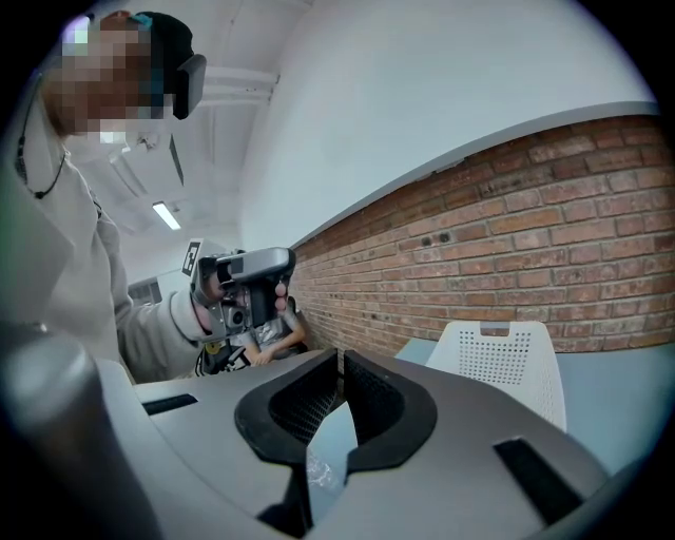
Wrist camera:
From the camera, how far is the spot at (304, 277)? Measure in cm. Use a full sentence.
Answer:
The spot at (304, 277) has a depth from the camera of 154.2 cm.
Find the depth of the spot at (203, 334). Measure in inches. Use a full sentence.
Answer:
Along the camera's viewing axis, the spot at (203, 334) is 7.7 in out.
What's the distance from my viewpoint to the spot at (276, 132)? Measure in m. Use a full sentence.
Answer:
In camera coordinates, the spot at (276, 132) has a depth of 0.982 m.
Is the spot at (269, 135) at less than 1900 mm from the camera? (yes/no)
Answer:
Yes.
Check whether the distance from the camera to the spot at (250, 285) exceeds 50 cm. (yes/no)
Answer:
No.
